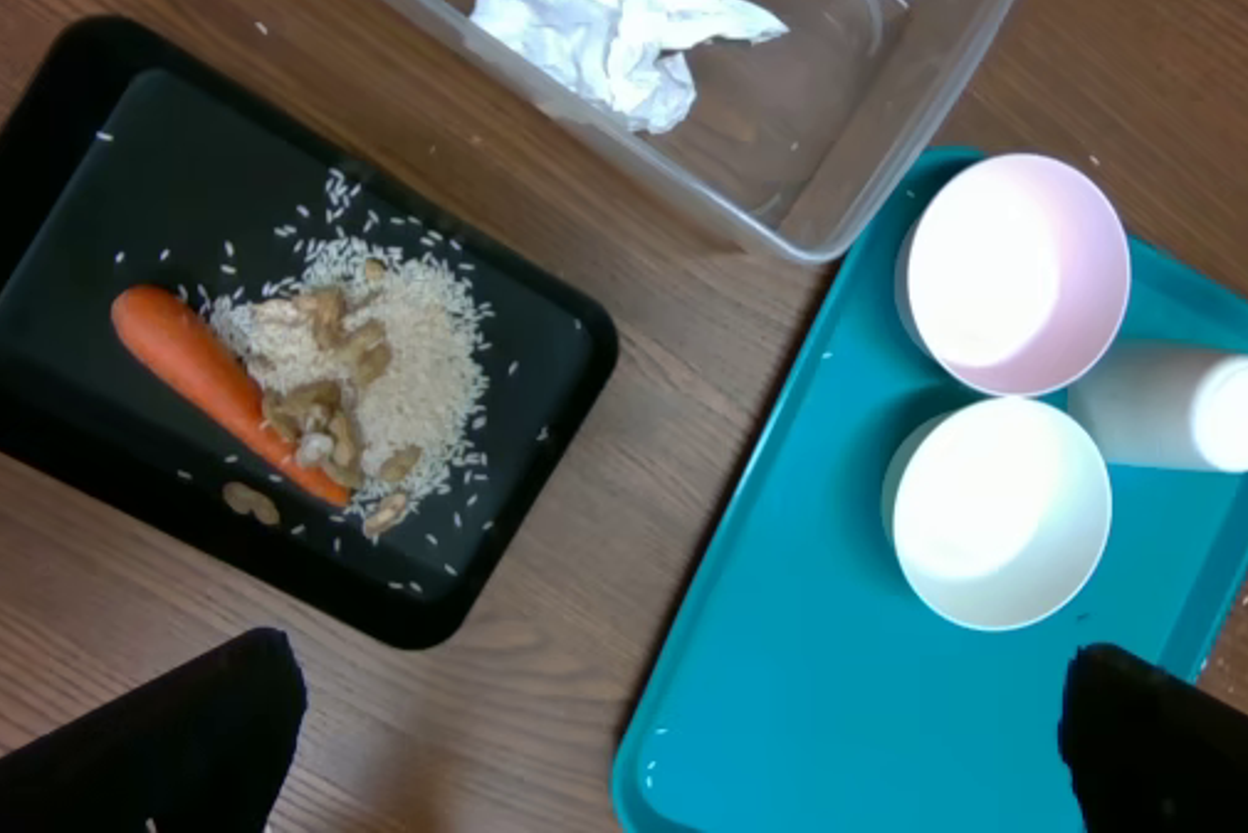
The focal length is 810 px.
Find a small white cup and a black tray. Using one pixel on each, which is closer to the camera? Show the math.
Small white cup: pixel (997, 483), depth ≈ 44.2 cm
Black tray: pixel (147, 164), depth ≈ 37.0 cm
Compare the depths: 37.0 < 44.2
Closer to the camera: black tray
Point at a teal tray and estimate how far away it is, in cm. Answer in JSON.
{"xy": [839, 713], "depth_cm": 45.1}
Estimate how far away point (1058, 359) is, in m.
0.421
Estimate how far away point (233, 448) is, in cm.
38.6
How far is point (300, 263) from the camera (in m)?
0.382
